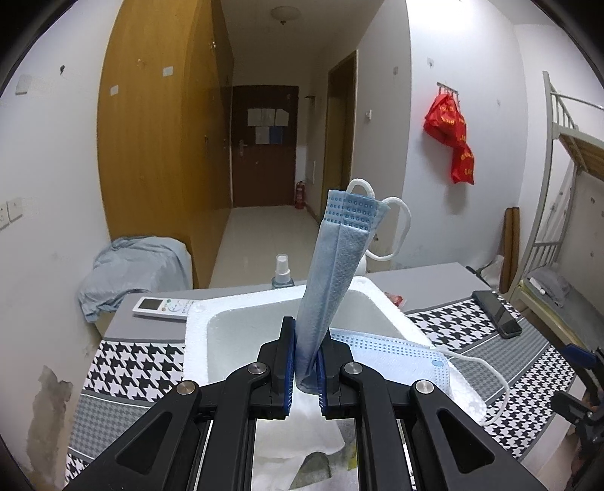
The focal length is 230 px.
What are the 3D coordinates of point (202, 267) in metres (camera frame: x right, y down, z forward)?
(-0.724, 0.037, 1.548)

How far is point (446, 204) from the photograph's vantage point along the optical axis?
53.62 inches

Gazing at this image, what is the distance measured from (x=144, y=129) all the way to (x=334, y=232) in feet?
4.541

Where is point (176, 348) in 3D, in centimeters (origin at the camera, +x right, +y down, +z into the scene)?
(-20.6, 13.9, 31.9)

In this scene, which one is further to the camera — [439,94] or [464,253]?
[464,253]

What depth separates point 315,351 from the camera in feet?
0.298

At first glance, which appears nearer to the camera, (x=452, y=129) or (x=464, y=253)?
(x=452, y=129)

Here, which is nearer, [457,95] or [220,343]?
[220,343]

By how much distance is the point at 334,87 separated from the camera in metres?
2.078

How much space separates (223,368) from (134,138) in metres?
1.366

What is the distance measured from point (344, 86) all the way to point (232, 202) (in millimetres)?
2493

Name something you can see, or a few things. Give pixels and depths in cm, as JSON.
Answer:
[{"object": "white foam box", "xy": [196, 332], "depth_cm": 15.5}, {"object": "blue face mask", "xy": [336, 257], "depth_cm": 8.2}, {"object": "white remote", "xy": [162, 307], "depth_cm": 37.9}]

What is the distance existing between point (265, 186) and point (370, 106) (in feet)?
8.082

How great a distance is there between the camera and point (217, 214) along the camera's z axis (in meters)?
2.242

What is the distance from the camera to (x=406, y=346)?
0.123 metres

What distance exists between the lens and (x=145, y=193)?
106.3cm

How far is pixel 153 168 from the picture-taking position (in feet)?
3.308

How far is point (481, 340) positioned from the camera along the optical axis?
1.100 feet
